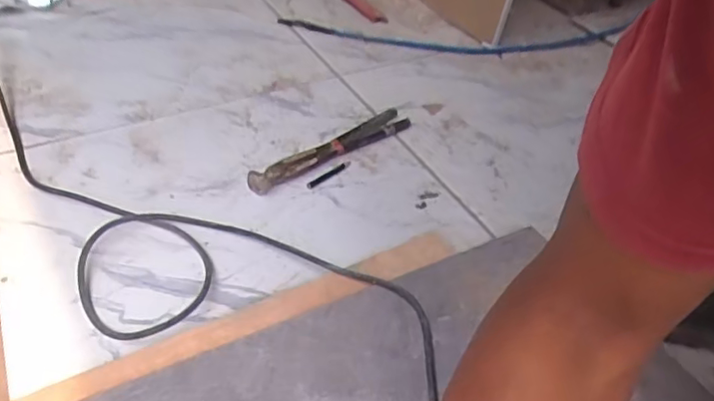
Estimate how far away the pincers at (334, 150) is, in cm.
73.9
